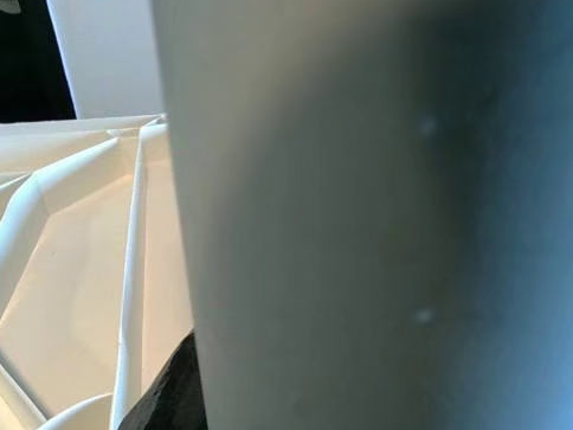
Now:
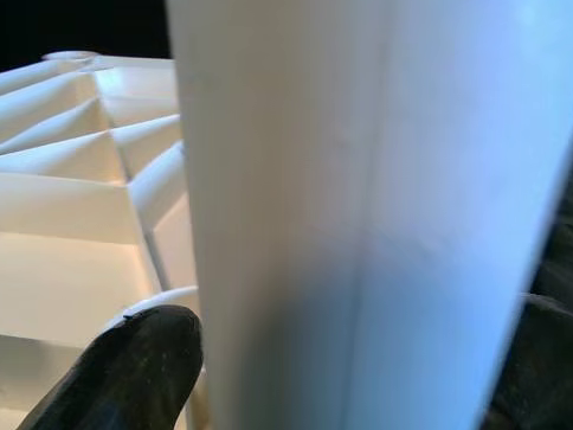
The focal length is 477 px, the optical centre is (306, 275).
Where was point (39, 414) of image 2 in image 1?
on the gripper
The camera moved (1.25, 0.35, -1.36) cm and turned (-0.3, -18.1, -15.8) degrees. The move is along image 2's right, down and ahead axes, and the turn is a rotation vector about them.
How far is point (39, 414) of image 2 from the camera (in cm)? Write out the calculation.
In image 1: it moves with the camera, so can't triangulate
Estimated depth ≈ 6.3 cm
